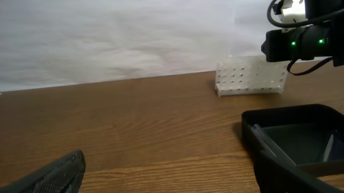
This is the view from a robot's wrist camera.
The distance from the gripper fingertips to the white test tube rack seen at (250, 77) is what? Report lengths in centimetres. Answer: 43.9 centimetres from the fingertips.
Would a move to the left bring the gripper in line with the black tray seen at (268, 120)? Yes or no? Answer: no
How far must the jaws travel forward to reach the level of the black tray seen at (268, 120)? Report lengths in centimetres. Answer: 23.7 centimetres in the pointing direction.
